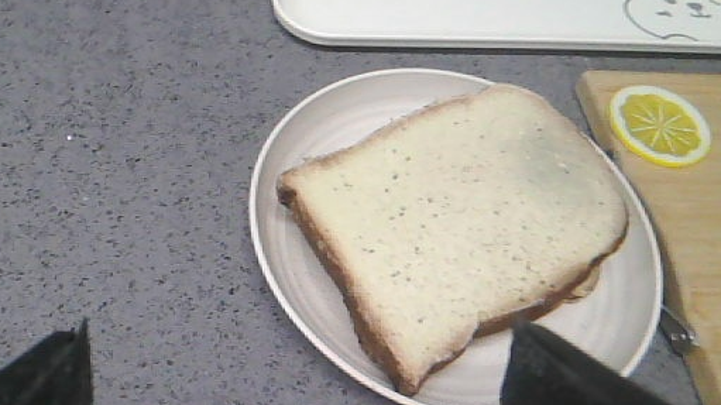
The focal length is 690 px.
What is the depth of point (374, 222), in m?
0.31
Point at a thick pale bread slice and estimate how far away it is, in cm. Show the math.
Pixel: (467, 219)
Edges: (407, 118), (517, 313)
Span in pixels = √((517 - 407)² + (313 - 118)²) = 224 px
True span ≈ 10.4 cm
Distance from the camera = focal length · true span / span in pixels = 690 · 10.4 / 224 = 32.0 cm
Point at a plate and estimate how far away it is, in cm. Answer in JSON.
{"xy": [611, 325], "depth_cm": 33.2}
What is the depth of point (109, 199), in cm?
34.6
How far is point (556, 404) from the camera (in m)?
0.09
